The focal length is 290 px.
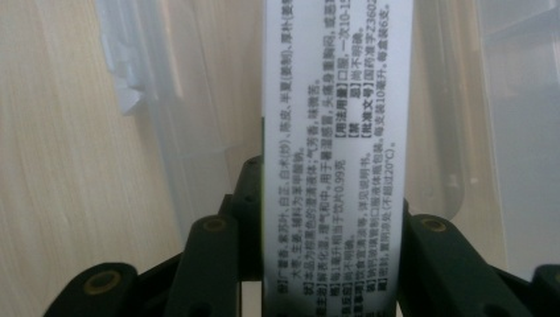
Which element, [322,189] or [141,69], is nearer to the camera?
[322,189]

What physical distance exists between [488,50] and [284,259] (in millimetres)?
239

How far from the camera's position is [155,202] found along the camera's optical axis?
0.218 metres

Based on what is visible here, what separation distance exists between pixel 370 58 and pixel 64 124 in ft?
0.752

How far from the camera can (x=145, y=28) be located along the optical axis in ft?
0.661

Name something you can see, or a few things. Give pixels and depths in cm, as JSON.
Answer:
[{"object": "box", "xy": [337, 152], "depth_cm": 6.3}]

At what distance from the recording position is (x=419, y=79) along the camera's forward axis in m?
0.215

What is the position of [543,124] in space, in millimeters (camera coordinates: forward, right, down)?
(224, 207, -26)

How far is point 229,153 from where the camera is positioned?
0.215m

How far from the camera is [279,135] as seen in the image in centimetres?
6.3

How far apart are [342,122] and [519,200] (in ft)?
0.826

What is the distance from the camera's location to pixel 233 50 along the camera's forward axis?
0.676ft

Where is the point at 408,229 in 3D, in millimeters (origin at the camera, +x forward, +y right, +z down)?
(74, 33, 18)

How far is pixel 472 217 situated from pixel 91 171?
299 millimetres

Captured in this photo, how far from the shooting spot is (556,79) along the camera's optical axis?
0.719 ft

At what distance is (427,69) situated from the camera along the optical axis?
0.214 meters

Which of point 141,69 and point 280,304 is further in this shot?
point 141,69

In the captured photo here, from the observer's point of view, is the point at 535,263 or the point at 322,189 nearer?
the point at 322,189
